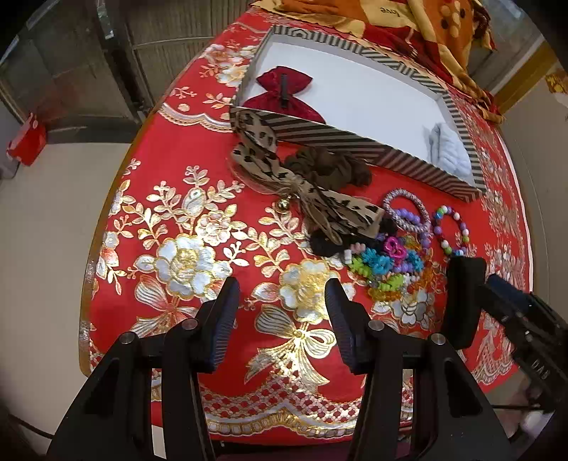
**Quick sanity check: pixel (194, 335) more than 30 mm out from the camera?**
yes

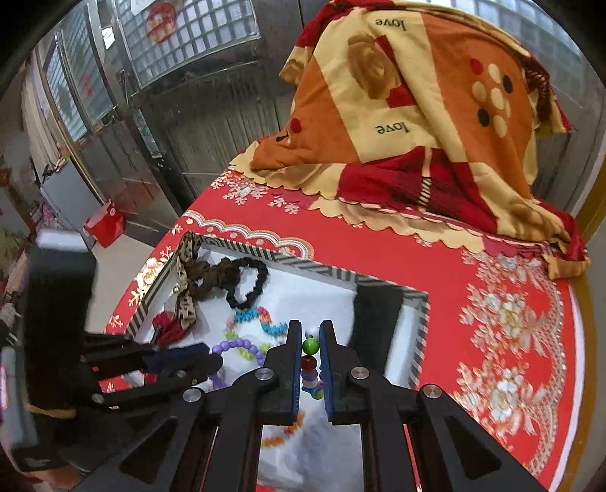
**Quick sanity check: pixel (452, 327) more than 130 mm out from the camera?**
yes

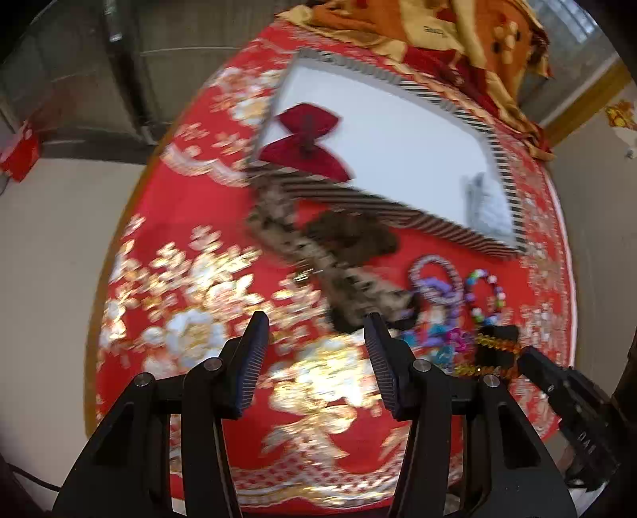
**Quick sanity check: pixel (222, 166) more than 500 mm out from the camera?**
no

